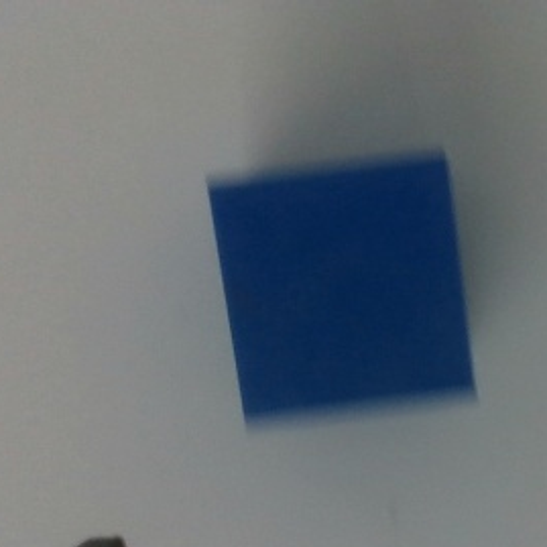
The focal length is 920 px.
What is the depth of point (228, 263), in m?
0.186
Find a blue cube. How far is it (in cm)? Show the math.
Pixel: (338, 236)
Edge pixels: (327, 169), (357, 401)
Span in the image = √((357 - 327)² + (401 - 169)²) = 234 px
Physical span ≈ 4.7 cm
Depth = focal length · physical span / span in the image = 920 · 4.7 / 234 = 18.5 cm
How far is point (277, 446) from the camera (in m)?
0.244
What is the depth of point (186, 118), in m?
0.233
